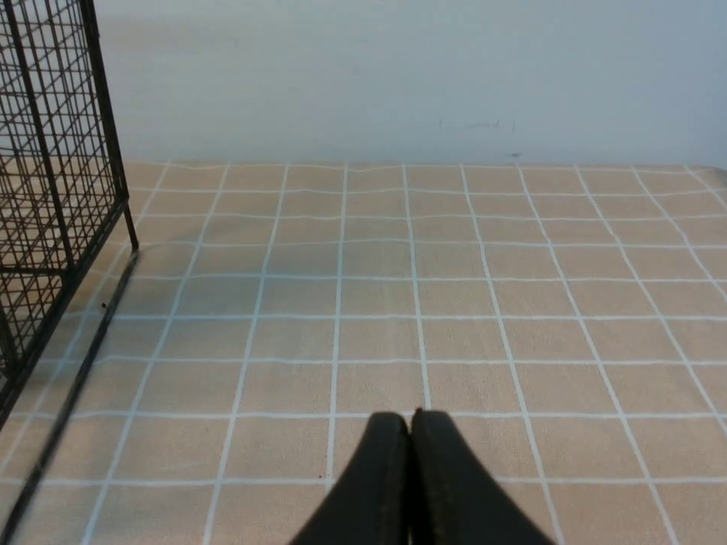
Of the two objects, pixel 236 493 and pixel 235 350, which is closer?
pixel 236 493

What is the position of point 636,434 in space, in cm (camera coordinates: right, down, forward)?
(13.4, 8.0, 33.2)

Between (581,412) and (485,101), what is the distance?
1.040 feet

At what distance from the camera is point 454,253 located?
0.477 metres

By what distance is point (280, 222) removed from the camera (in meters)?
0.514

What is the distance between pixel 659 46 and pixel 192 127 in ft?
1.277

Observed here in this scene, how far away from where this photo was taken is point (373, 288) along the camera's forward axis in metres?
0.440

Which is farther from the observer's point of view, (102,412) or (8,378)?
(102,412)

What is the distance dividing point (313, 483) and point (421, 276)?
18.1cm

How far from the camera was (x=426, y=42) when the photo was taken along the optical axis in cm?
55.1

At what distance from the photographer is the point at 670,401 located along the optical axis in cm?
35.2

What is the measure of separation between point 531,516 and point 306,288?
0.207m

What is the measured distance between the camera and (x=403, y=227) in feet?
1.668

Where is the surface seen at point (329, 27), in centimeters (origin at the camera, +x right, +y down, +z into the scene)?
(-2.6, -19.2, 54.6)

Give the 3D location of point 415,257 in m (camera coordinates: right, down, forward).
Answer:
(0.036, -0.010, 0.473)

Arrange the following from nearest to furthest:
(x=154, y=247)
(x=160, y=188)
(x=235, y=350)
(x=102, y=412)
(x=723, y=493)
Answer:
1. (x=723, y=493)
2. (x=102, y=412)
3. (x=235, y=350)
4. (x=154, y=247)
5. (x=160, y=188)

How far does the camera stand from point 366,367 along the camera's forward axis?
37.5 cm

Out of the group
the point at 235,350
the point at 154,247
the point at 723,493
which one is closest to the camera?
the point at 723,493

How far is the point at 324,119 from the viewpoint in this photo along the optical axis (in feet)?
1.927

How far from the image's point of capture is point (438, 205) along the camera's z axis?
0.537m

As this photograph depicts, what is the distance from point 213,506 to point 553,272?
0.268 meters

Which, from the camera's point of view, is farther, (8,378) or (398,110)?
(398,110)

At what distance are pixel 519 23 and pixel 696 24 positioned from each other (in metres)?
0.140
